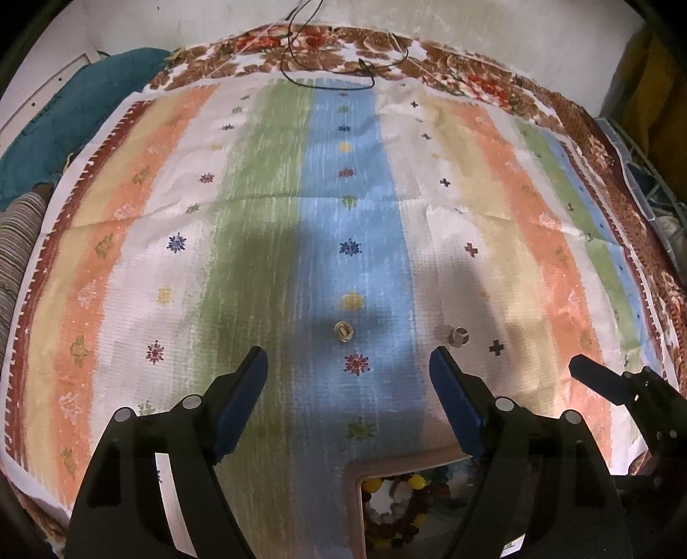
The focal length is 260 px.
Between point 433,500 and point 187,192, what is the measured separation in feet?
1.38

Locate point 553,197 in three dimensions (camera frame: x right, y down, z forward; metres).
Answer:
(0.398, -0.167, 0.378)

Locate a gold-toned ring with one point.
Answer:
[344, 331]

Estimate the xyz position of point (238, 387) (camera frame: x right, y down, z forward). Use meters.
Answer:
(-0.040, 0.038, 0.086)

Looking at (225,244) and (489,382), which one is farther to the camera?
(225,244)

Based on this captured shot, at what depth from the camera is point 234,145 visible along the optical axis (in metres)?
0.32

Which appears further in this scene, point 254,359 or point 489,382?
point 489,382

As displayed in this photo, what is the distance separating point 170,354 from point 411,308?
0.23 metres

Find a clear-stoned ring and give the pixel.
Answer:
[457,336]

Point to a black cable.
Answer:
(326, 88)

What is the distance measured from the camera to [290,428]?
18.4 centimetres

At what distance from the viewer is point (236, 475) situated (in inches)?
6.13

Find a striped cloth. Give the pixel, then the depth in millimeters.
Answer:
(266, 241), 258 millimeters

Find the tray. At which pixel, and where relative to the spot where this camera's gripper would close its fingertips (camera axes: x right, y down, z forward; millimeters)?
(359, 477), offset (7, 84, 0)

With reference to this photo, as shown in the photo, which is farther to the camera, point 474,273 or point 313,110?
point 313,110

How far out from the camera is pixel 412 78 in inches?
19.38

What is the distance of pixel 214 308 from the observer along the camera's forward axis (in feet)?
0.72

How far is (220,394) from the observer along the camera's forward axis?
0.08 meters

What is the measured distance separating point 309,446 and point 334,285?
0.476 feet

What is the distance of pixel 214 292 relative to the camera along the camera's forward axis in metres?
0.23

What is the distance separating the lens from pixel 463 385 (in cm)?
8.5

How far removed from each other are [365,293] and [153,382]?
0.22 m
